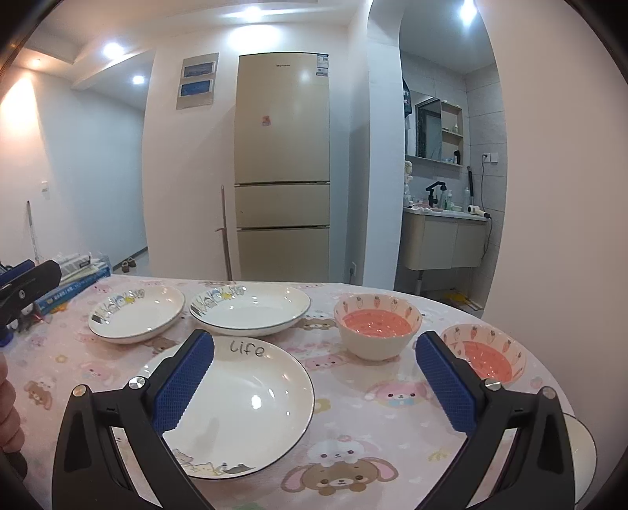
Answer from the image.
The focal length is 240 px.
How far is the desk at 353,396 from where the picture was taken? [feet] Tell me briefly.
Estimated at 0.8 feet.

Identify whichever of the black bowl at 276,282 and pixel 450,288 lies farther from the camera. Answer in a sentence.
No black bowl in view, so I can't say.

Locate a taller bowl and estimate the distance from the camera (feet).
376,327, 1.2 feet

